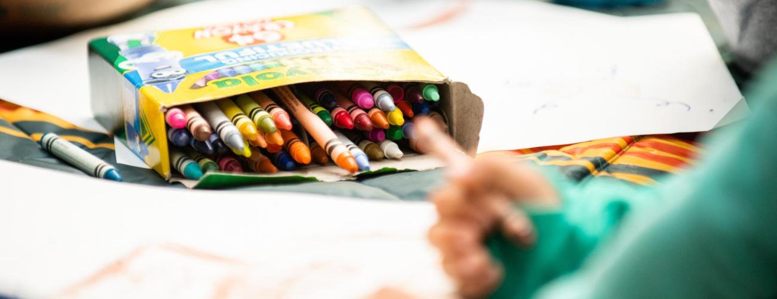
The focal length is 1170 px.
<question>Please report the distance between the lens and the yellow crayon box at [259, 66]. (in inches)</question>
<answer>20.9</answer>
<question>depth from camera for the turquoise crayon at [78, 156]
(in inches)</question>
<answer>20.0</answer>
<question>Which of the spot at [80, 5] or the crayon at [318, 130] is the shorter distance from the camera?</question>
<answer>crayon at [318, 130]</answer>
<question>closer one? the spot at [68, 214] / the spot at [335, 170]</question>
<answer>spot at [68, 214]</answer>
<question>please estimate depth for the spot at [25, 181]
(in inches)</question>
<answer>18.3</answer>
